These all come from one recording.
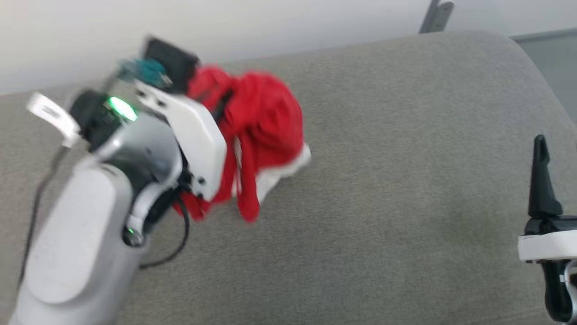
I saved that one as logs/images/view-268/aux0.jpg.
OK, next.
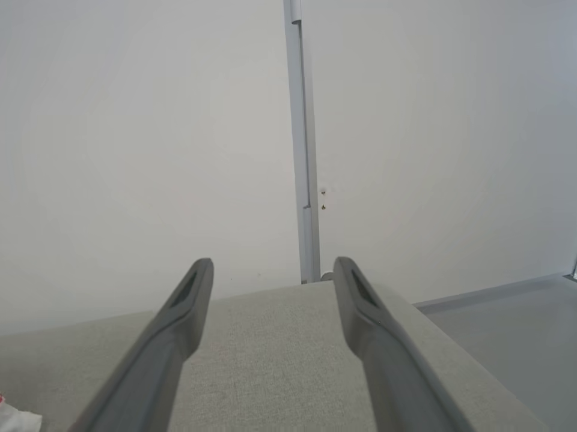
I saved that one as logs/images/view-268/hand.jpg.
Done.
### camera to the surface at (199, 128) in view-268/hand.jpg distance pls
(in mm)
571

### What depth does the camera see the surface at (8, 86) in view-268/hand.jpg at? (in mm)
456

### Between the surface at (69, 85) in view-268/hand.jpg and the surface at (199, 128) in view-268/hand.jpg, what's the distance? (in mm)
232

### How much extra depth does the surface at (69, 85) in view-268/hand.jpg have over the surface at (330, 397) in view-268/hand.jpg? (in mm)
164

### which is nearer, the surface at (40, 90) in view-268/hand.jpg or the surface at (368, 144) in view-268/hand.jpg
surface at (40, 90) in view-268/hand.jpg

